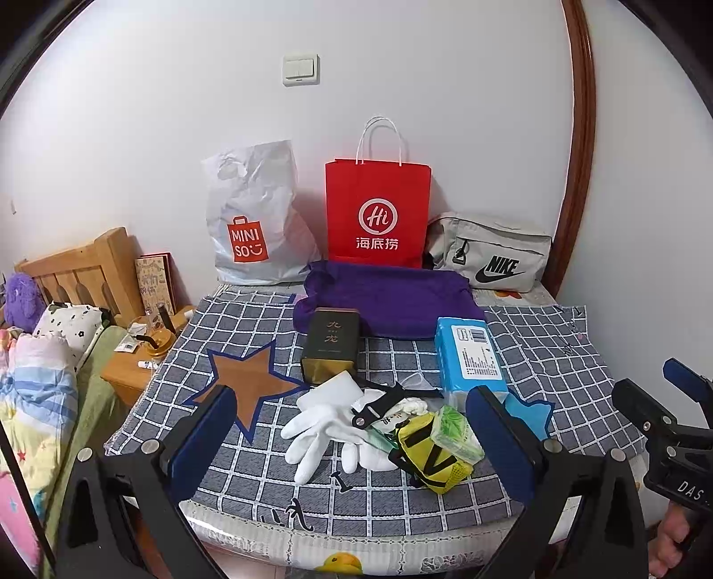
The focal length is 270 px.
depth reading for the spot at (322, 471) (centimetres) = 29.0
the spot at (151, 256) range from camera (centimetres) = 74.0
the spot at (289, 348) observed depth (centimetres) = 46.3
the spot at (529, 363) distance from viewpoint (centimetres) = 42.3
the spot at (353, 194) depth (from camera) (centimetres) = 55.3
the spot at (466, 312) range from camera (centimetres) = 52.2
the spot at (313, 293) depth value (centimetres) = 52.8
